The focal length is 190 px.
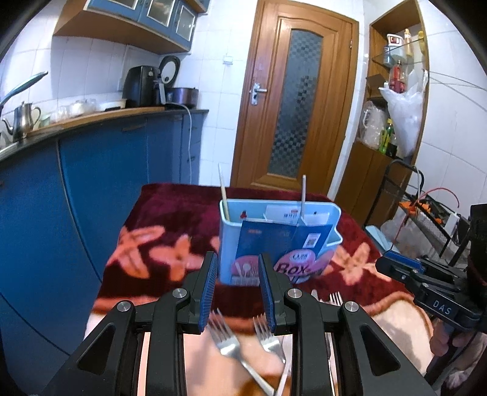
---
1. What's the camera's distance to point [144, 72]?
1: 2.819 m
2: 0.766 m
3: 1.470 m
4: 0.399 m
2
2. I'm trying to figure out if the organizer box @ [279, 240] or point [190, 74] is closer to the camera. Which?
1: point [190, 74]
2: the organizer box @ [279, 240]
2
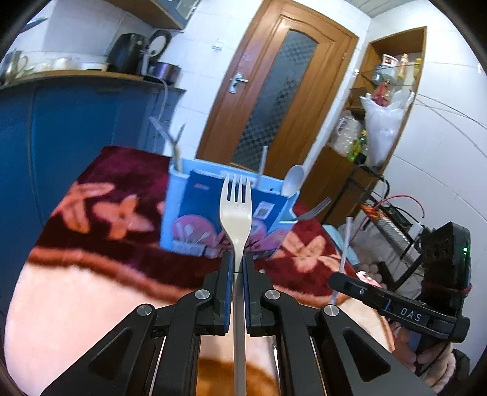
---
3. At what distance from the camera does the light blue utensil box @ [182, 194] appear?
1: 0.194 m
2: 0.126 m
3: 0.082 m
1
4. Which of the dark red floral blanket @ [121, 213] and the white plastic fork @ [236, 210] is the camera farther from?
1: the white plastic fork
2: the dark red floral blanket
2
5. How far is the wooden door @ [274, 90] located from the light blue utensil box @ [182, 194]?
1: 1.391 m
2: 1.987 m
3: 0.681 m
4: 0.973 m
1
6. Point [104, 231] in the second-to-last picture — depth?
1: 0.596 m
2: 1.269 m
1
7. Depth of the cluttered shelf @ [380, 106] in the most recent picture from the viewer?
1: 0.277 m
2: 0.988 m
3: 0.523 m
3
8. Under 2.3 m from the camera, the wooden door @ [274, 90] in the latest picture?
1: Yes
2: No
1
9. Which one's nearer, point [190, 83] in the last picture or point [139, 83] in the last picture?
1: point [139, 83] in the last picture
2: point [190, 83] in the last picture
1
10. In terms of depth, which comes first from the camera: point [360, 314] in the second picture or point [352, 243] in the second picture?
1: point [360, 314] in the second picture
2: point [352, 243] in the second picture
1
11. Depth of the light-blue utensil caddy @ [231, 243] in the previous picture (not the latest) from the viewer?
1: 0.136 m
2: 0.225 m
2
